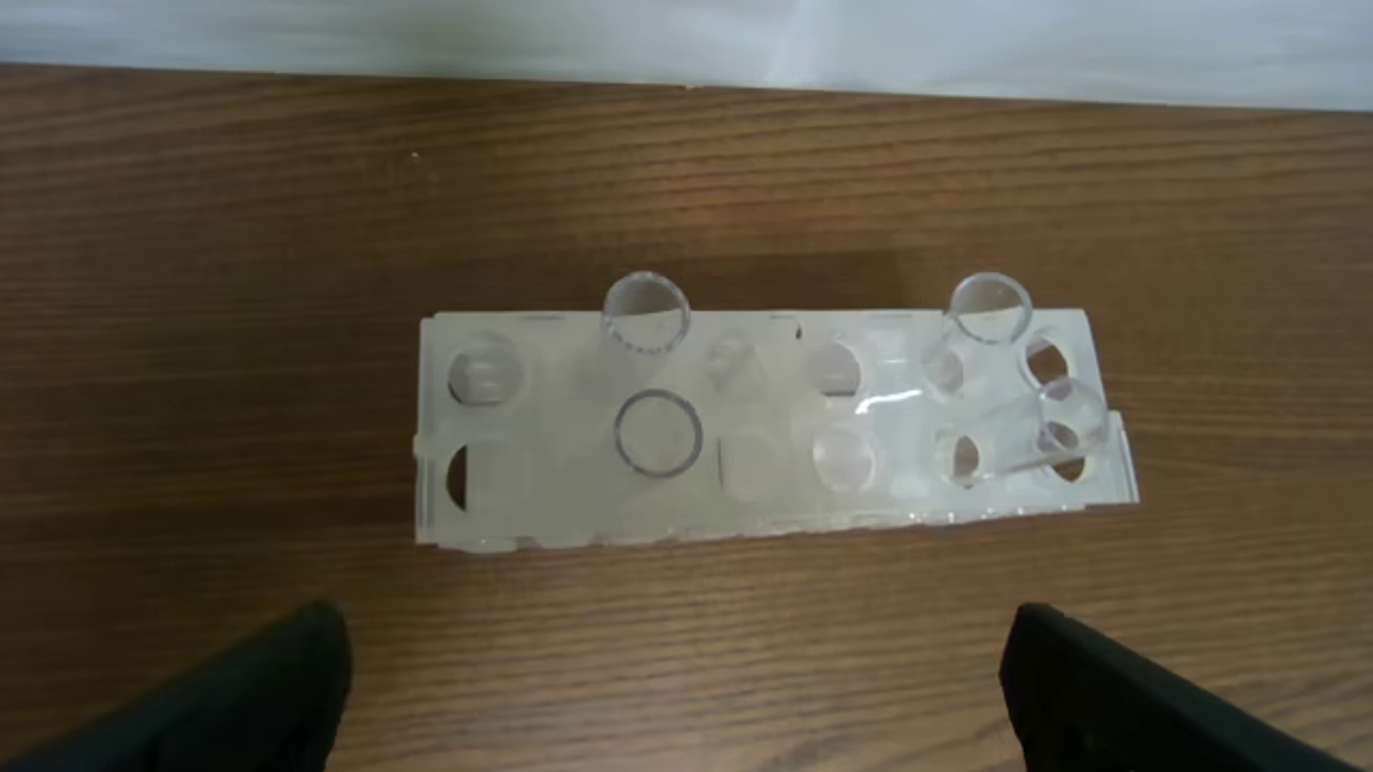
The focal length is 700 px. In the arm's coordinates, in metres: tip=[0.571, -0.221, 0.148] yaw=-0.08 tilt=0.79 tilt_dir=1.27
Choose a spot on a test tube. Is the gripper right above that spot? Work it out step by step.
Test tube: at (960, 344)
Where the gripper would land: (603, 617)
Error right in the picture ≈ 0.086 m
Error up in the picture ≈ 0.074 m
Picture right, in the arm's axes = (cos(yaw), sin(yaw)) = (cos(-0.08), sin(-0.08)) = (0.997, -0.080)
Picture up, in the arm's axes = (-sin(yaw), cos(yaw)) = (0.080, 0.997)
Move = error right × picture right + error up × picture up = 0.086 × (0.997, -0.080) + 0.074 × (0.080, 0.997) = (0.092, 0.067) m
Goal = tip + move = (0.571, -0.221) + (0.092, 0.067) = (0.663, -0.154) m
Distance to move = √(0.092² + 0.067²) = 0.114 m
Lined up (within 0.02 m)? 0.114 ≥ 0.02, so no
